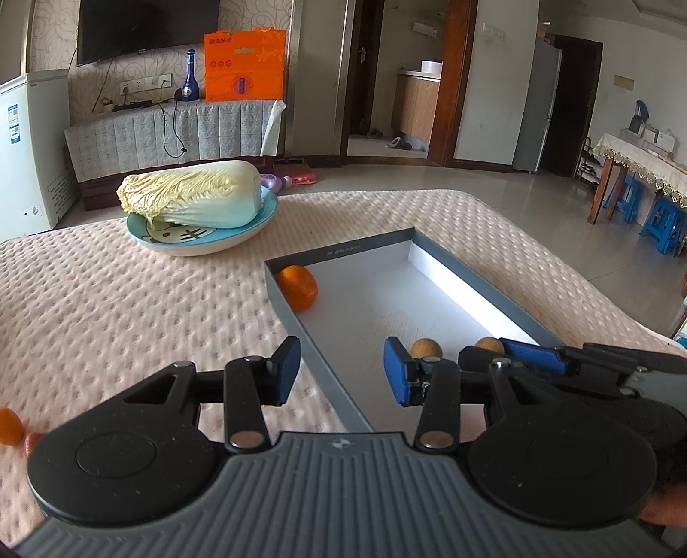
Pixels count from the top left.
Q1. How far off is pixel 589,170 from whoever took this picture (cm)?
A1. The depth is 293.5 cm.

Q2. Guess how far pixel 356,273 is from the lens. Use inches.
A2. 12.7 in.

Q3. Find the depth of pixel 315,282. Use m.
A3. 0.284 m, roughly.

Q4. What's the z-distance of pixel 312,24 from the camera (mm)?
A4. 1546 mm.

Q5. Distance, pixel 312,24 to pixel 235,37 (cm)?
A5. The distance is about 65.3 cm.

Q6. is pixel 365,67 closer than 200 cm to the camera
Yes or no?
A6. No.

